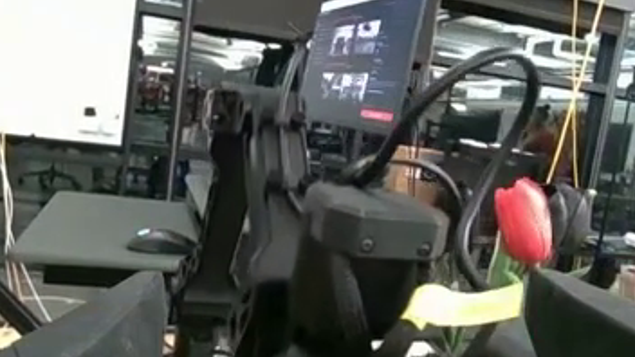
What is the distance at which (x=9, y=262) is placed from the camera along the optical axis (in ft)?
3.226

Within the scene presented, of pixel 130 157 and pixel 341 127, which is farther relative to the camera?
pixel 130 157

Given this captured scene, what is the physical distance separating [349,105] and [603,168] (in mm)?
3907

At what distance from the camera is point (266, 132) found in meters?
0.433

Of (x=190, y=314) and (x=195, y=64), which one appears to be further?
(x=195, y=64)

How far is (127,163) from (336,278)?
134.05 inches

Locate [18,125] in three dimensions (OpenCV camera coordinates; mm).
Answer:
(-1606, -285, 3113)

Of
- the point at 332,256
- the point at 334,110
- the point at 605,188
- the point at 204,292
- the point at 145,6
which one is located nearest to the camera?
the point at 332,256

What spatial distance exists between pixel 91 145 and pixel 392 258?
3.295 metres

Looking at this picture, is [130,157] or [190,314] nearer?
[190,314]

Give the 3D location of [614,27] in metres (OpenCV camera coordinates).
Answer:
(2.062, -1.046, 4.139)

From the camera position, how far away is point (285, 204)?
0.389 metres

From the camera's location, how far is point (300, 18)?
368.5 cm

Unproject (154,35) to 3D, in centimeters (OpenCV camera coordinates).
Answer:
(-96.9, -84.7, 347.2)

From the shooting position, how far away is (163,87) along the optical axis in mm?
3517

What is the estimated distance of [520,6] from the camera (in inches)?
154.37

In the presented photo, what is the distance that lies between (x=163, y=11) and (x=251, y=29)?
53.5cm

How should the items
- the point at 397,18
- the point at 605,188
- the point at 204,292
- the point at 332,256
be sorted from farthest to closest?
the point at 605,188, the point at 397,18, the point at 204,292, the point at 332,256

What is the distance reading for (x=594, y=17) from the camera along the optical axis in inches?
159.86

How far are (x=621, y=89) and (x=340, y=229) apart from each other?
492.3 cm

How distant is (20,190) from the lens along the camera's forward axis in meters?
3.382

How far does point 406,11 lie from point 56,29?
260.0 cm

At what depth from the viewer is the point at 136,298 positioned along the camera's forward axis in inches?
3.56
